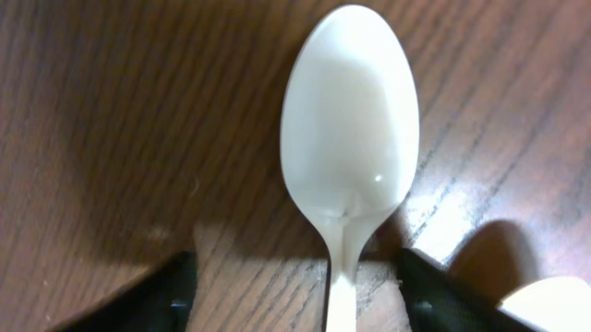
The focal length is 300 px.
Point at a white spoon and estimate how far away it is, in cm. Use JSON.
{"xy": [349, 119], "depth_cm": 8.3}
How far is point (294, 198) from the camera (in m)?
0.091
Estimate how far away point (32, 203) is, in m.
0.098
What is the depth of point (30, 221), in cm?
10.0
